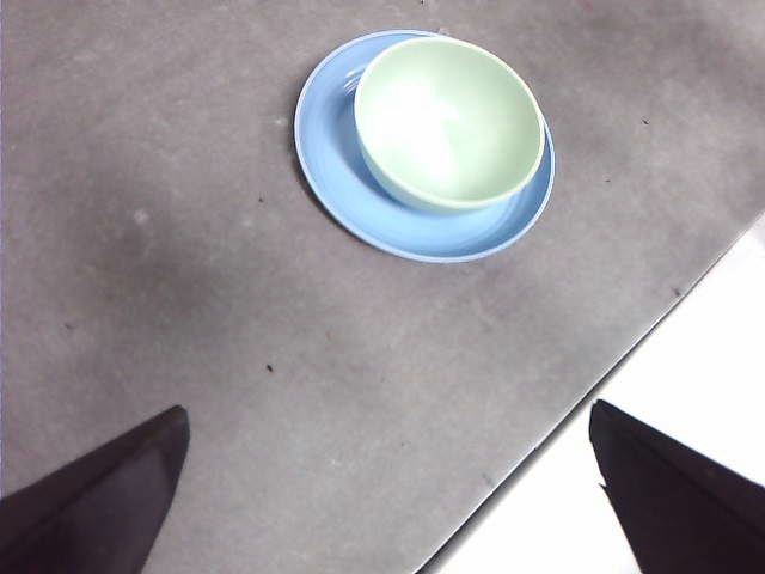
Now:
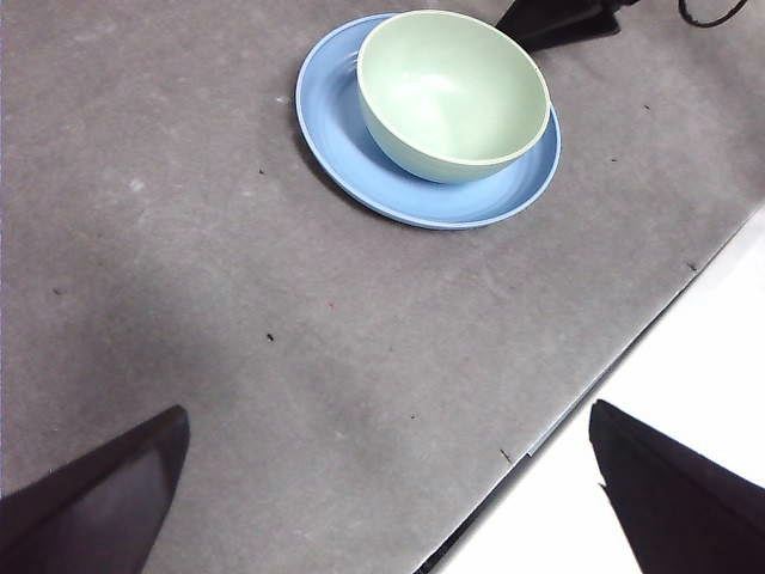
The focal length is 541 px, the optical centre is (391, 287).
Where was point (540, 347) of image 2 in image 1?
[525, 375]
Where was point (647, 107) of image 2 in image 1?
[645, 122]
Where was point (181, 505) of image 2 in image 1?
[189, 529]
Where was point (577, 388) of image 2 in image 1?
[558, 412]
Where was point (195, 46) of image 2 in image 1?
[194, 64]
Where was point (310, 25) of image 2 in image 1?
[309, 38]
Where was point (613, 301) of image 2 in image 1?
[597, 328]
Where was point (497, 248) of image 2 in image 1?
[488, 275]
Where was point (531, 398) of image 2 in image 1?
[513, 425]
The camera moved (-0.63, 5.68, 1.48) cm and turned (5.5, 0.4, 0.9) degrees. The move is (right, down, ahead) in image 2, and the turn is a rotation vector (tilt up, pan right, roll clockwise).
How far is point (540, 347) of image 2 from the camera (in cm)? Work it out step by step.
In image 1: (525, 375)
Lens distortion: small
With the camera's turn undone = (525, 375) rotated by (-5.5, -0.4, -0.9) degrees = (525, 427)
Shift in y = 427 − 347 = 80 px
Pixels from centre = 427 − 287 = 140 px
Depth = (focal length × move down − pixels from centre × move ahead) / shift = (541 × 5.68 − 140 × 1.48) / 80 = (3072.88 − 207.2) / 80 = 2865.68 / 80 = 35.8 cm
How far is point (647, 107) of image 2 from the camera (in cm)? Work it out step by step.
In image 1: (645, 122)
Lens distortion: small
With the camera's turn undone = (645, 122) rotated by (-5.5, -0.4, -0.9) degrees = (632, 174)
Shift in y = 174 − 107 = 67 px
Pixels from centre = 174 − 287 = -113 px
Depth = (focal length × move down − pixels from centre × move ahead) / shift = (541 × 5.68 − (-113) × 1.48) / 67 = (3072.88 − (-167.24)) / 67 = 3240.12 / 67 = 48.4 cm
